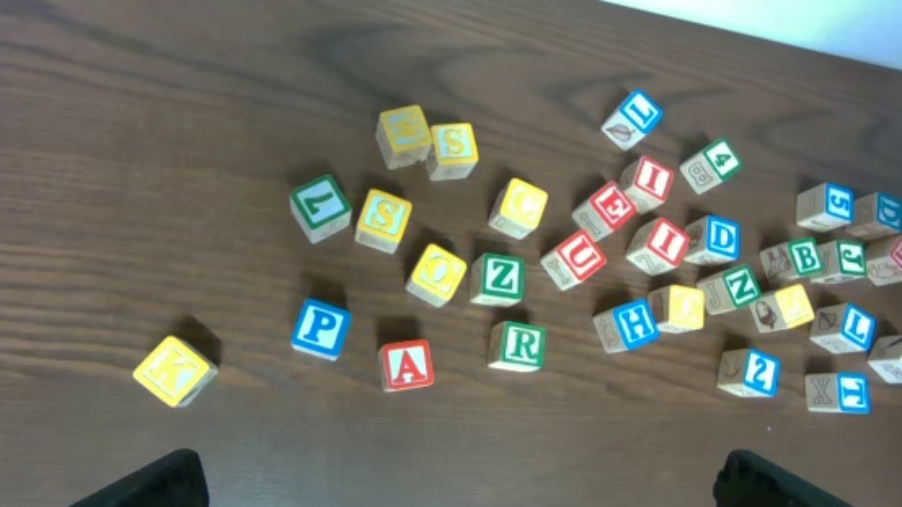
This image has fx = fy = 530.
Pick true or false: in the wrist camera view, the gripper is to the right of the blue-lettered cube at pixel (325, 320).
A) false
B) true

B

In a top-to-bottom list of what's in the photo, would the yellow cube at pixel (385, 209) be placed after the blue-lettered cube at pixel (325, 320)?
A) no
B) yes

A

